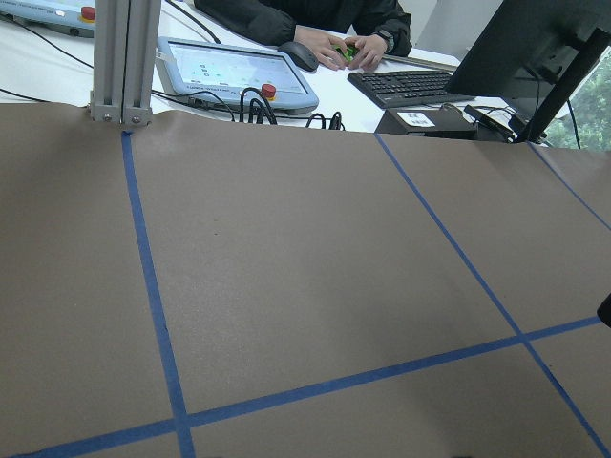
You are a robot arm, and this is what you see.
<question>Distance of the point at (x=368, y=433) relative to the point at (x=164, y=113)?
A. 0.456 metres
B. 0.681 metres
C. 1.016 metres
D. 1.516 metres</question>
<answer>A</answer>
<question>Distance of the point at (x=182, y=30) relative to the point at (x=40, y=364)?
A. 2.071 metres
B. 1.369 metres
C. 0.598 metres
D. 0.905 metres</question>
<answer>D</answer>
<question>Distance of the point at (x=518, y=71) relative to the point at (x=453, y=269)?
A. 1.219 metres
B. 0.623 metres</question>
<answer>B</answer>
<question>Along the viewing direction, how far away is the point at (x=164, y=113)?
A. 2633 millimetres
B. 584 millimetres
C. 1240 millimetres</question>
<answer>B</answer>
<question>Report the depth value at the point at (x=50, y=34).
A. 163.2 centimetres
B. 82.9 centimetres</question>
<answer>B</answer>
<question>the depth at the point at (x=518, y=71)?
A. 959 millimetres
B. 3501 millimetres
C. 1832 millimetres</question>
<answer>A</answer>
